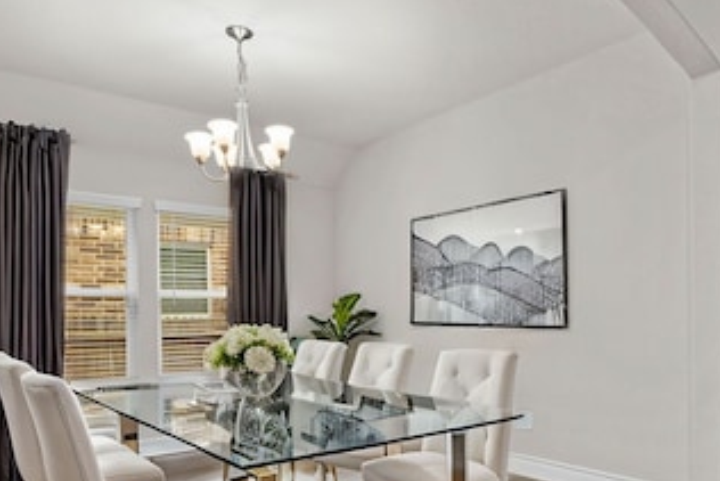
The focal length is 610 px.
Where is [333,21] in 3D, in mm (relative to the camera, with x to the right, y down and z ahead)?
(-105, -1155, 3522)

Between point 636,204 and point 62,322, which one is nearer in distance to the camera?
point 636,204

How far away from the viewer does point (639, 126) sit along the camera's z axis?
11.4 feet

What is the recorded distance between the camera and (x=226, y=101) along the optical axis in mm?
4812

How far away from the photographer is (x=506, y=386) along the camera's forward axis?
2.47m

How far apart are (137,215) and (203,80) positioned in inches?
54.7

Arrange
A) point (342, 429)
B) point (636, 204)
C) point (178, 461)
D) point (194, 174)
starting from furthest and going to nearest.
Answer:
point (194, 174) → point (178, 461) → point (636, 204) → point (342, 429)

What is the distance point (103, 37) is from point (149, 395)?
6.60ft

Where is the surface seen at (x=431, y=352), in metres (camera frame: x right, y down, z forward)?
(0.60, 0.92, 4.84)

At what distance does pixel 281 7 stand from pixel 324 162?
2564 millimetres

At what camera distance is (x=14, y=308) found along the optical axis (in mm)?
4475

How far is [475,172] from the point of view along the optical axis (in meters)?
4.59

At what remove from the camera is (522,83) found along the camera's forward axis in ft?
13.9

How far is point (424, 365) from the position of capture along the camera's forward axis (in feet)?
16.0

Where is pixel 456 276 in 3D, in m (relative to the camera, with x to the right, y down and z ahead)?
(0.77, 0.30, 4.62)

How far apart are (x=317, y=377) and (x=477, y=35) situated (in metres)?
2.23

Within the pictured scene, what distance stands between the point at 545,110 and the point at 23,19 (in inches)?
118

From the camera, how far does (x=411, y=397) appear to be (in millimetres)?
2757

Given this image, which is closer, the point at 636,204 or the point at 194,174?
the point at 636,204

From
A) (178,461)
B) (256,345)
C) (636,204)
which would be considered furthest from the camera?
(178,461)

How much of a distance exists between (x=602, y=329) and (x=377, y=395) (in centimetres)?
157

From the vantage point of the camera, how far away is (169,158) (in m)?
5.30

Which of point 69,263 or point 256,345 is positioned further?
point 69,263
